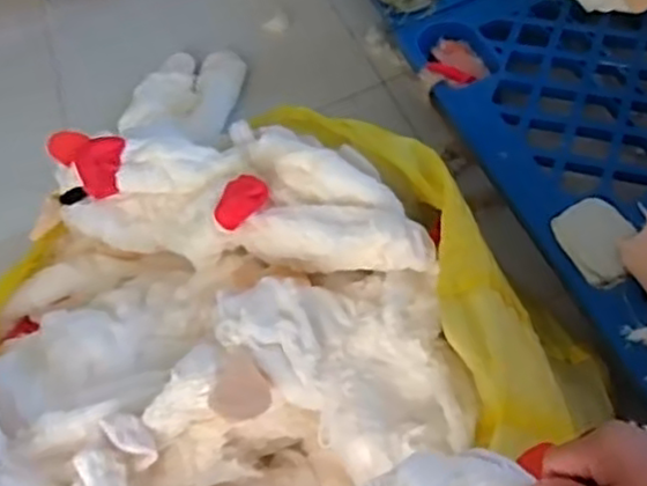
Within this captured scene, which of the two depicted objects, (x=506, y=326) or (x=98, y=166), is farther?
(x=98, y=166)

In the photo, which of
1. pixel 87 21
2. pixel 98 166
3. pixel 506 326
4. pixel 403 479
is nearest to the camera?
pixel 403 479

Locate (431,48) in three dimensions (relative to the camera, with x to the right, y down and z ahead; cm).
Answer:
(20.1, -36.6, 136.9)

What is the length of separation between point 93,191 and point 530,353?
0.67m

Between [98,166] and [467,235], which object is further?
[98,166]

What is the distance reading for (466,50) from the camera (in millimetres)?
1354

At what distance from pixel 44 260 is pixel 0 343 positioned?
0.416ft

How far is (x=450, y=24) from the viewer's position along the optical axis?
4.437ft

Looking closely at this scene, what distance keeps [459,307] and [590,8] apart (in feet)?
2.28

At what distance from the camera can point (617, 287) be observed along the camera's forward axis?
0.97 m

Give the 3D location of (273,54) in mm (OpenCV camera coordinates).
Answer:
(-103, -410, 1649)

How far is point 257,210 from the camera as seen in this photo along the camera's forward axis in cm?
102.9

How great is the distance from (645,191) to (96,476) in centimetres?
78.5

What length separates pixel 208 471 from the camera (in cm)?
96.6

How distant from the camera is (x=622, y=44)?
48.37 inches

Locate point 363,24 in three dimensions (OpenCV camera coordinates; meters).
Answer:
(0.087, -0.479, 1.620)

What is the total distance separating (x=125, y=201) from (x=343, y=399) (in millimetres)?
462

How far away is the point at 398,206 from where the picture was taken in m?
1.03

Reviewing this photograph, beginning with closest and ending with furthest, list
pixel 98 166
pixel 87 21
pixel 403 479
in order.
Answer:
pixel 403 479
pixel 98 166
pixel 87 21

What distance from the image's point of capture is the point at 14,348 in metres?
1.14

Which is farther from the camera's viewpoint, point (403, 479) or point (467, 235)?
point (467, 235)

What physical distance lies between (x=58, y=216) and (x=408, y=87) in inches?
25.53

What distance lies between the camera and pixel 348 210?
1011 mm
